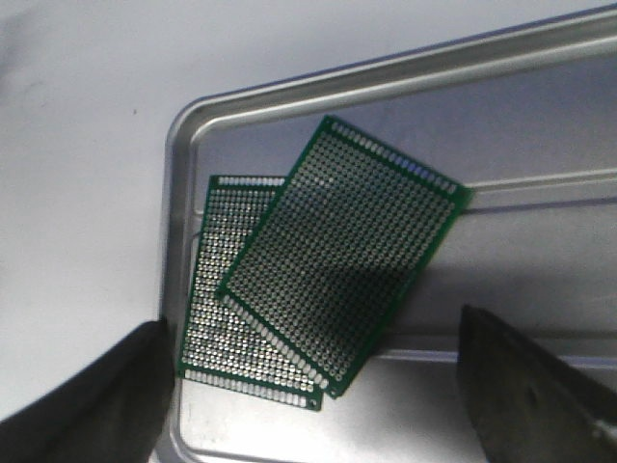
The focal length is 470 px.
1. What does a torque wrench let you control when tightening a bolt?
It lets you control how much turning force is applied to the bolt.
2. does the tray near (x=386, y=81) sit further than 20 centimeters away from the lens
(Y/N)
N
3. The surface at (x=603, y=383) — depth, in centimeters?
13.0 centimeters
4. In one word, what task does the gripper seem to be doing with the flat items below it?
Picking
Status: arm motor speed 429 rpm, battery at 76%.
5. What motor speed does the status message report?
The arm motor speed is 429 rpm.
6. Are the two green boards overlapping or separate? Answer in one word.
Overlapping
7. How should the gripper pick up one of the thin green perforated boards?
Grip it gently by its edges so that it doesn't bend or get scratched.
